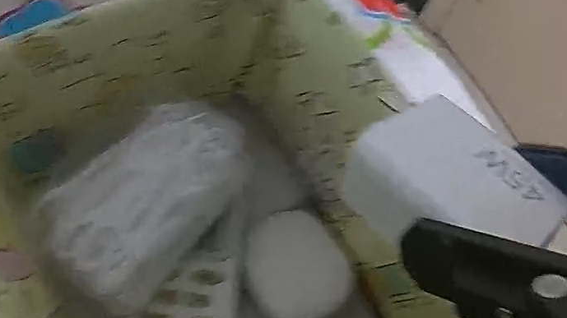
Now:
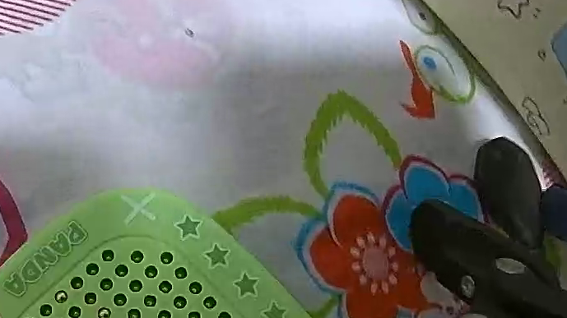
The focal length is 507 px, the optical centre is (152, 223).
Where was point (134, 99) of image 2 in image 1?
out of view
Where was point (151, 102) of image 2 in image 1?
out of view
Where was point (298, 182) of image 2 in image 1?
out of view
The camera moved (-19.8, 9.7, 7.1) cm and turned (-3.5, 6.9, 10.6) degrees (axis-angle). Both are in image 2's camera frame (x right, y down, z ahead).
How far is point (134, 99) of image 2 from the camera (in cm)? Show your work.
In image 1: out of view, so can't triangulate
Depth by eye ≈ 14.0 cm
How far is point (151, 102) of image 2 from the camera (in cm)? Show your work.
In image 1: out of view, so can't triangulate
Depth by eye ≈ 14.0 cm
